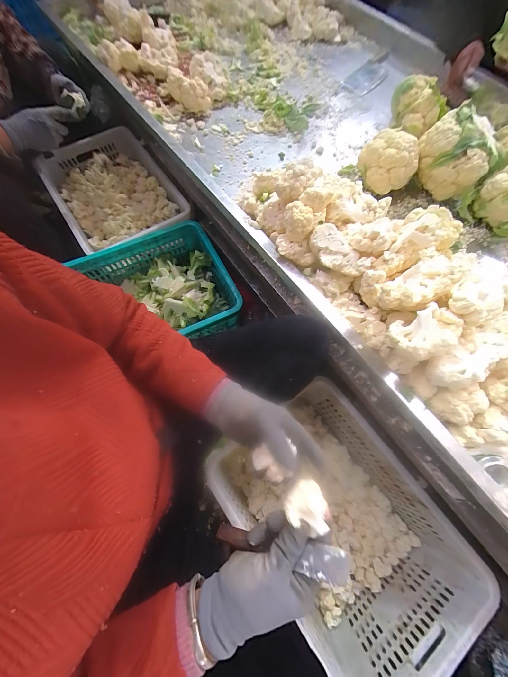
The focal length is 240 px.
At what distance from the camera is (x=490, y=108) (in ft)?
2.671

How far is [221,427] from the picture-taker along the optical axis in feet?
1.070

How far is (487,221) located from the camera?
65.1cm

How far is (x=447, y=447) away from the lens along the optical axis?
39.1cm

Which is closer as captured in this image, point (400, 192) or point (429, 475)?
point (429, 475)

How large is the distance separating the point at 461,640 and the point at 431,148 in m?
1.029

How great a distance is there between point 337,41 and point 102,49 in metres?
0.895

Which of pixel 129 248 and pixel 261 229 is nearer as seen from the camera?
pixel 261 229

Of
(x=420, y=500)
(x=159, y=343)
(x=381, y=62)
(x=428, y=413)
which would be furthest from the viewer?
(x=381, y=62)

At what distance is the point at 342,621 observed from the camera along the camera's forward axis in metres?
0.597

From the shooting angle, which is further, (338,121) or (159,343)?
(338,121)

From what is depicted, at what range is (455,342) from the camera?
14.27 inches

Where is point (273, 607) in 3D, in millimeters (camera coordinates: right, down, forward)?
(18, 252, 230)

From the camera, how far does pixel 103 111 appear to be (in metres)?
1.039

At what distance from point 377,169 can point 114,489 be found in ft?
2.723

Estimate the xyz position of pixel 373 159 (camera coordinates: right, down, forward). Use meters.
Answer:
(0.305, -0.456, 0.622)

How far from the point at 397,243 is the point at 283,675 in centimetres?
67.3

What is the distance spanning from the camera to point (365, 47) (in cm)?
100.4

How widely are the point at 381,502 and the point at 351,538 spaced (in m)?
0.124

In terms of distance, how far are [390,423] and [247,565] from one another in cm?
35.5

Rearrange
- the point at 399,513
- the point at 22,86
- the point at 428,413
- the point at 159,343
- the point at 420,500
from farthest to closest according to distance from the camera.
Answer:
the point at 22,86, the point at 399,513, the point at 420,500, the point at 428,413, the point at 159,343

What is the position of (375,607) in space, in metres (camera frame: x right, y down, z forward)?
(0.289, 0.640, 0.583)

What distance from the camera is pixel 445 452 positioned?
0.392m
